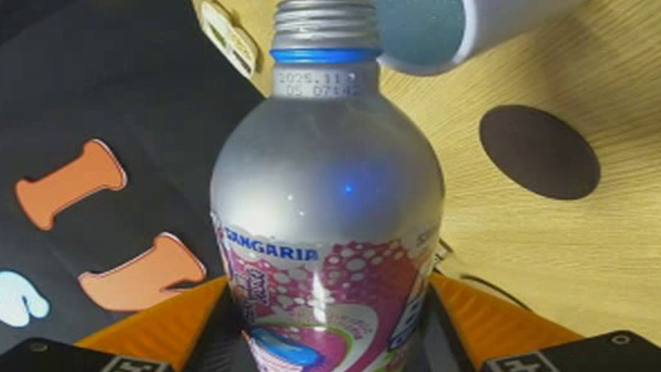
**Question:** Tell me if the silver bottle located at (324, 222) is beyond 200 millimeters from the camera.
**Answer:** no

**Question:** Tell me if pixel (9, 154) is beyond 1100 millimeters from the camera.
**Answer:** no

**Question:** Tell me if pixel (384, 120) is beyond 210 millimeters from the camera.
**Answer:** no

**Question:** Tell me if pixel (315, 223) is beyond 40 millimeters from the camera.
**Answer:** yes

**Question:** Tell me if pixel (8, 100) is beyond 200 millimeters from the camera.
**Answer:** yes

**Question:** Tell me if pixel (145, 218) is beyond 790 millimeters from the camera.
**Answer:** no

